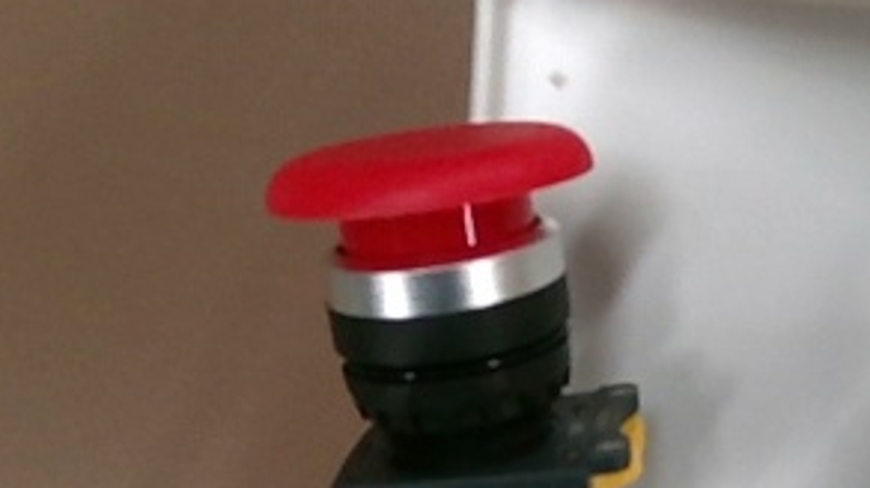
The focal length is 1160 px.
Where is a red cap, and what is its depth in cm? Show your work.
Pixel: (418, 197)
Edges: (287, 219), (578, 174)
Span in pixels = sqrt((578 - 287)**2 + (219 - 174)**2) = 294 px
Real span ~ 3.8 cm
Distance from the camera = focal length * real span / span in pixels = 1160 * 3.8 / 294 = 15.0 cm
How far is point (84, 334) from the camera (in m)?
0.366
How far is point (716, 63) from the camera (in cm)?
22.3
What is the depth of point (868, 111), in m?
0.226
